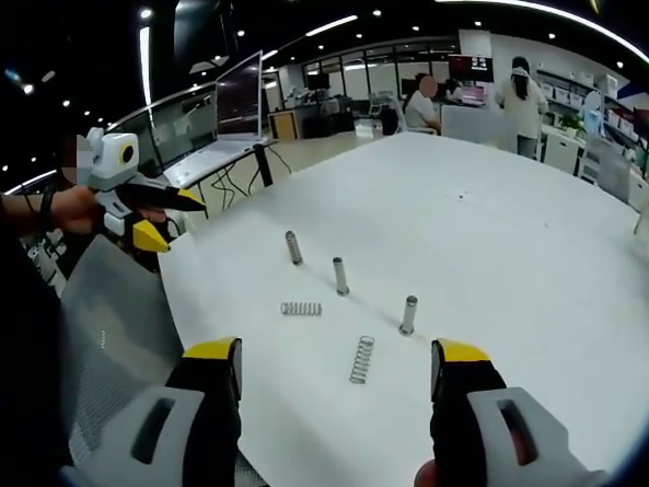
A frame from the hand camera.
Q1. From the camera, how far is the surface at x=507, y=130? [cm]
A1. 84.4 centimetres

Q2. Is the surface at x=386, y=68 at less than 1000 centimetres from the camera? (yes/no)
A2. yes

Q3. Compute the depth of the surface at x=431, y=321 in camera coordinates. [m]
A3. 0.244 metres

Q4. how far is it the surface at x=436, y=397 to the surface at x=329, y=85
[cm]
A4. 570.4 centimetres

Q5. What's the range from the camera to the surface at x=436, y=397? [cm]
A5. 7.0 centimetres

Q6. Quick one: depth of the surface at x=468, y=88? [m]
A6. 2.160 metres

